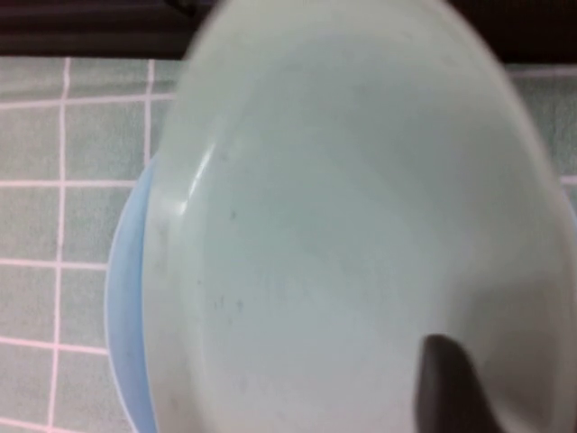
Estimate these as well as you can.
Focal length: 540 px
distance camera the spot at pixel (50, 13)
About 282 mm.
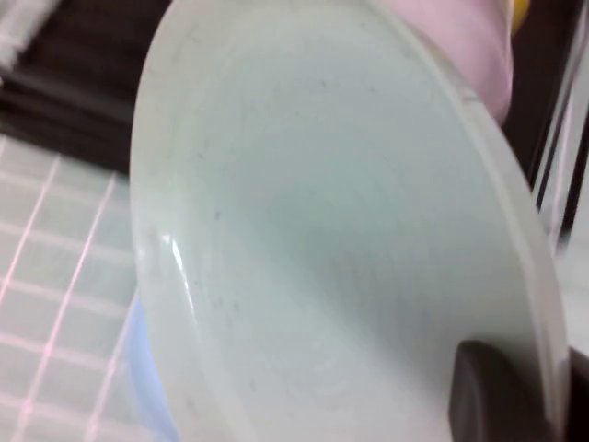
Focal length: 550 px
distance camera the spot at pixel (107, 194)
About 462 mm.
